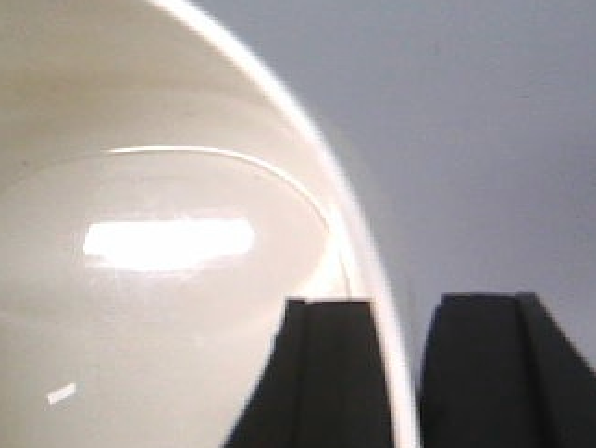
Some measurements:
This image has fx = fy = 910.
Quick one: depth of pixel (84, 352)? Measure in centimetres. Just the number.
18.8
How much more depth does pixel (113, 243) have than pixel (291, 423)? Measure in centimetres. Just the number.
9.5
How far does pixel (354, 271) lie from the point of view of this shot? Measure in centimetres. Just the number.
18.4
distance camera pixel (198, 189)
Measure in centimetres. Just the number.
18.1
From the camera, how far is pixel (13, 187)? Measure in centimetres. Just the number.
18.6
